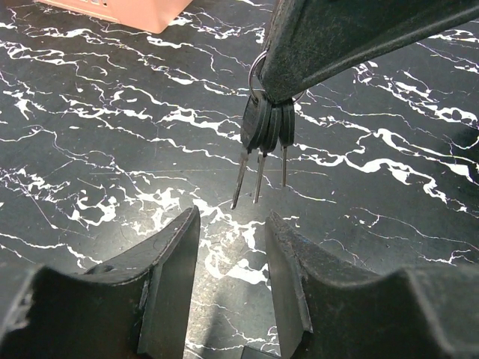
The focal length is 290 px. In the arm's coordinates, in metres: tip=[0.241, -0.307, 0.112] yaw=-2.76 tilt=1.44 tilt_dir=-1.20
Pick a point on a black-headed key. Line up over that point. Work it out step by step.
Black-headed key: at (268, 145)
Where the gripper would land: (229, 273)
Offset right in the image ≈ 0.015 m
Offset up in the image ≈ 0.010 m
Image right, in the arm's axes = (cos(yaw), sin(yaw)) = (cos(-2.76), sin(-2.76)) = (-0.928, -0.372)
Image up, in the arm's axes = (-sin(yaw), cos(yaw)) = (0.372, -0.928)
Move = offset right × image right + offset up × image up = 0.015 × (-0.928, -0.372) + 0.010 × (0.372, -0.928) = (-0.010, -0.015) m
Target = tip + move = (0.241, -0.307) + (-0.010, -0.015) = (0.231, -0.322) m
Length of the move = √((-0.010)² + (-0.015)²) = 0.018 m
Lined up before moving (within 0.02 m)? 0.018 < 0.02, so yes
